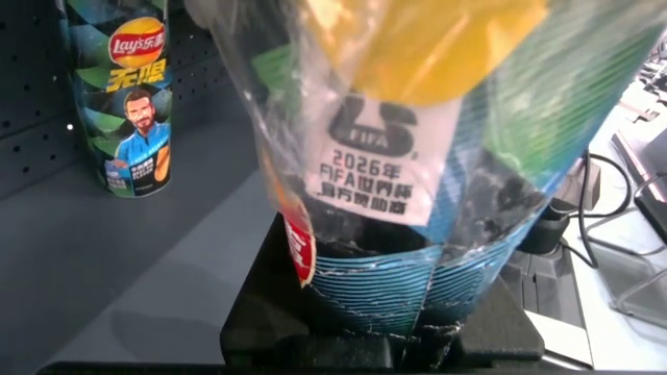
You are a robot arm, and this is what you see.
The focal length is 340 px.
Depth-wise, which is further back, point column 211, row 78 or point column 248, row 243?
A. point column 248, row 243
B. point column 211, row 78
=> B
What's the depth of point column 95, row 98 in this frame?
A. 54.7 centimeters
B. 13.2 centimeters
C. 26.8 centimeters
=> C
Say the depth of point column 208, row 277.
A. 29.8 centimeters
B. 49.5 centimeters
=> A
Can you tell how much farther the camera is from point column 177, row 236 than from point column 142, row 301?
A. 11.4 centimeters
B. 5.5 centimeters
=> B
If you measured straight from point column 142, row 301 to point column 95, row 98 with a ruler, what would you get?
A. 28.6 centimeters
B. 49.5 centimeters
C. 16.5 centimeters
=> C
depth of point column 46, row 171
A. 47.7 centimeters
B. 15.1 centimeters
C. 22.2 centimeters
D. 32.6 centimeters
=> D
